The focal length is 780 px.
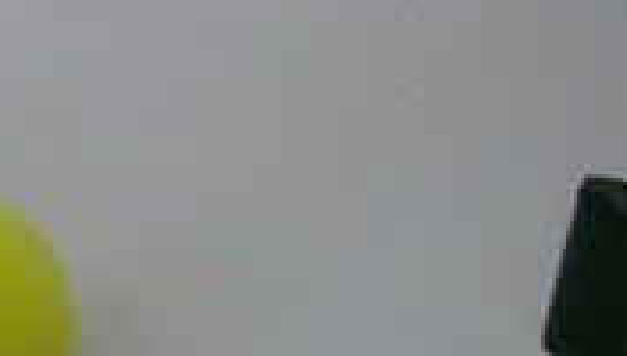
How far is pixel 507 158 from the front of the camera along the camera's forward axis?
0.30 metres

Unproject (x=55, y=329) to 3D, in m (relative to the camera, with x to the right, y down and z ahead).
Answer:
(-0.057, 0.033, 0.164)

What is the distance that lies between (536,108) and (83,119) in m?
0.17

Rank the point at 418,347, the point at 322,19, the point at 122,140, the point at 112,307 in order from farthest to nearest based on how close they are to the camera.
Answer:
the point at 322,19 > the point at 122,140 > the point at 418,347 > the point at 112,307

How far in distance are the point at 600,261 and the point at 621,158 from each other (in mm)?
240

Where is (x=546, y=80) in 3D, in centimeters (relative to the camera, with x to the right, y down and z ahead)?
(8.9, -3.7, 33.8)

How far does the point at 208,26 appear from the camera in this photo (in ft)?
1.02

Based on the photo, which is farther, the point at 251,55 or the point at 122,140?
the point at 251,55

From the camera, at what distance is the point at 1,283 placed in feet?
0.50

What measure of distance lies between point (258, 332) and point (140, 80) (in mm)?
108

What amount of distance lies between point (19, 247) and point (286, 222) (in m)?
0.11

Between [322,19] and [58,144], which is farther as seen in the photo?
[322,19]

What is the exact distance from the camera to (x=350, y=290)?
248 millimetres

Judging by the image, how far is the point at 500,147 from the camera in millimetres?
307

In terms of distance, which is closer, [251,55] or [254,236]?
[254,236]

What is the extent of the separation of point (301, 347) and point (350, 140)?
0.09m

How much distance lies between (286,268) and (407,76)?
0.351ft

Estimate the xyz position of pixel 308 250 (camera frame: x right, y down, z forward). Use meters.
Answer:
(-0.002, 0.024, 0.254)

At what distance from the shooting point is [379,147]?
29.1 centimetres

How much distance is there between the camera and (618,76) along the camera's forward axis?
352 millimetres

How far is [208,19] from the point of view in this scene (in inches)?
12.27

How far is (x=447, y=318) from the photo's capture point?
0.826 ft

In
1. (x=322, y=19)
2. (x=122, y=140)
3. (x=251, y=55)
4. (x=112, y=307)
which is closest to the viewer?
(x=112, y=307)
